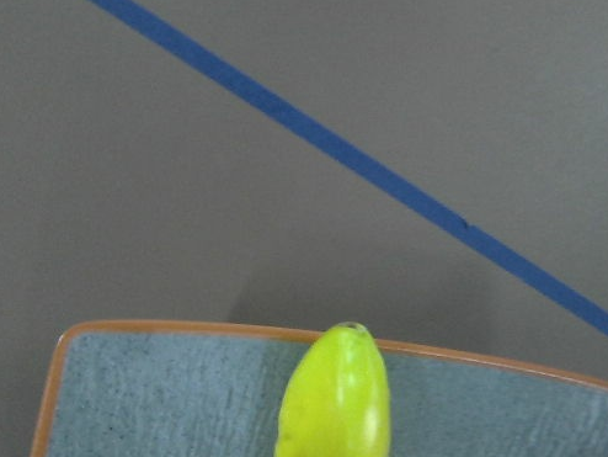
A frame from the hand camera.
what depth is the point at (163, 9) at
It's 25.4 cm away.
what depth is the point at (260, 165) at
It's 25.8 cm away.
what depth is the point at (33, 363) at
It's 23.8 cm away.
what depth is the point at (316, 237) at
It's 26.1 cm away.
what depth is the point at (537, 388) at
It's 21.2 cm away.
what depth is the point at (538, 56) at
It's 28.5 cm away.
